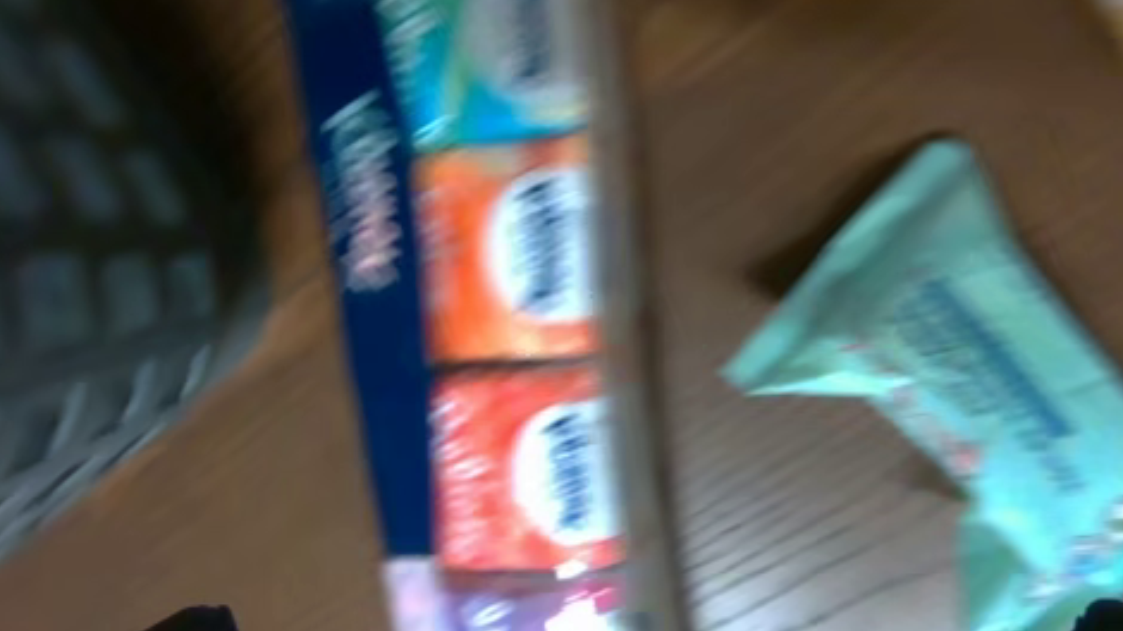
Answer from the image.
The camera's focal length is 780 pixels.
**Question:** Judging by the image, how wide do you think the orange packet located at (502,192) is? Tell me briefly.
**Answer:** Looks like 40 mm.

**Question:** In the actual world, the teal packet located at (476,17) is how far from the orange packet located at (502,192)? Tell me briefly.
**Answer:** I get 39 mm.

